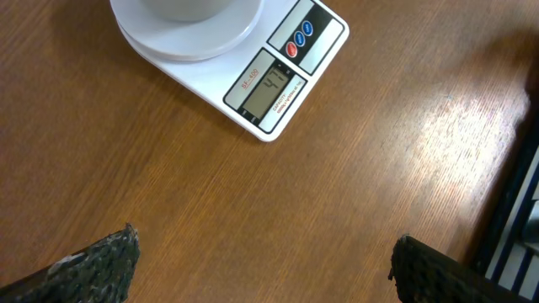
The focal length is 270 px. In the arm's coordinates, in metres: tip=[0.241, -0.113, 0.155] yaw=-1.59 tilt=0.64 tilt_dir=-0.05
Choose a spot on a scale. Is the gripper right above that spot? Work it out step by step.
Scale: at (249, 57)
Going straight down, the gripper lands at: (263, 218)
Offset right in the image ≈ -0.016 m
Offset up in the image ≈ 0.152 m
Image right, in the arm's axes = (cos(yaw), sin(yaw)) = (cos(-1.59), sin(-1.59)) = (-0.019, -1.000)
Image up, in the arm's axes = (-sin(yaw), cos(yaw)) = (1.000, -0.019)
Move = offset right × image right + offset up × image up = -0.016 × (-0.019, -1.000) + 0.152 × (1.000, -0.019) = (0.152, 0.013) m
New position = tip + move = (0.241, -0.113) + (0.152, 0.013) = (0.393, -0.100) m
Length of the move = √(0.152² + 0.013²) = 0.153 m
Lined up (within 0.02 m)? 0.153 ≥ 0.02, so no
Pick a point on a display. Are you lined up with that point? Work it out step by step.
Display: at (263, 97)
Going straight down, the gripper lands at: (263, 218)
Offset right in the image ≈ -0.002 m
Offset up in the image ≈ 0.114 m
Image right, in the arm's axes = (cos(yaw), sin(yaw)) = (cos(-1.59), sin(-1.59)) = (-0.019, -1.000)
Image up, in the arm's axes = (-sin(yaw), cos(yaw)) = (1.000, -0.019)
Move = offset right × image right + offset up × image up = -0.002 × (-0.019, -1.000) + 0.114 × (1.000, -0.019) = (0.114, 0.000) m
New position = tip + move = (0.241, -0.113) + (0.114, 0.000) = (0.355, -0.113) m
Length of the move = √(0.114² + 0.000²) = 0.114 m
Lined up (within 0.02 m)? 0.114 ≥ 0.02, so no
